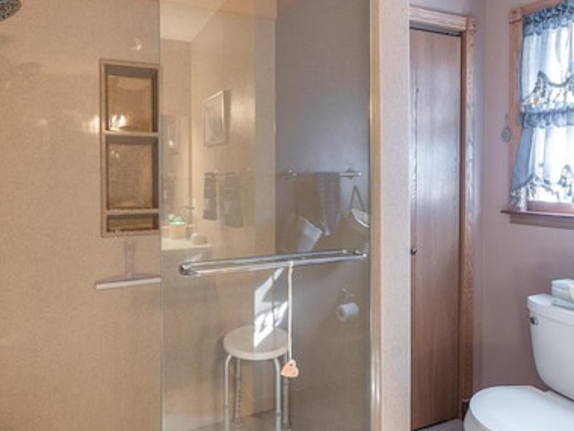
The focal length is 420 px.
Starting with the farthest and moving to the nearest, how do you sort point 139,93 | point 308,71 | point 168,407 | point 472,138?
point 472,138 > point 139,93 > point 308,71 > point 168,407

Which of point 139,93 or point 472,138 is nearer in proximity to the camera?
point 139,93

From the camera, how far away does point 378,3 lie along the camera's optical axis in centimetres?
144

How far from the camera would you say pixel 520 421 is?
161 cm

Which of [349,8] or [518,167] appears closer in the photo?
[349,8]

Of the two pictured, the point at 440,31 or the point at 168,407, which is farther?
the point at 440,31

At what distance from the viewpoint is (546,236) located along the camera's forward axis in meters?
2.12

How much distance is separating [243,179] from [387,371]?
85cm

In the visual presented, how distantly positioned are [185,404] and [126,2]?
175 centimetres

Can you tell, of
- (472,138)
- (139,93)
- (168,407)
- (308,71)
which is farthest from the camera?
(472,138)

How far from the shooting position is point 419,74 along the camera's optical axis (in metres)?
2.19

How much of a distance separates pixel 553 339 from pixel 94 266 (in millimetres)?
2021

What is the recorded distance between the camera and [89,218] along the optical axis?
1.88 metres

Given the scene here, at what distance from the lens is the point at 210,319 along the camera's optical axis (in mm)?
1499

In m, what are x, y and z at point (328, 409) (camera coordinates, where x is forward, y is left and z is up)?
(1.73, -0.16, -0.77)

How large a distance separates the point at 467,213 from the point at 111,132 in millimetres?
1893

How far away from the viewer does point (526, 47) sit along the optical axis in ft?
7.01

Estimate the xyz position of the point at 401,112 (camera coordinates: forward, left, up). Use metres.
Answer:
(1.50, -0.40, 0.37)

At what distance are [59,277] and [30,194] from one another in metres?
0.39

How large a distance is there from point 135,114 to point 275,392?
140 cm

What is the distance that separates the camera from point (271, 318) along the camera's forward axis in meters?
1.64

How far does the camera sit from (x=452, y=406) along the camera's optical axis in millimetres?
2450

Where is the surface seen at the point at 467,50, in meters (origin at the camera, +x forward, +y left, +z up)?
(2.27, -0.95, 0.89)
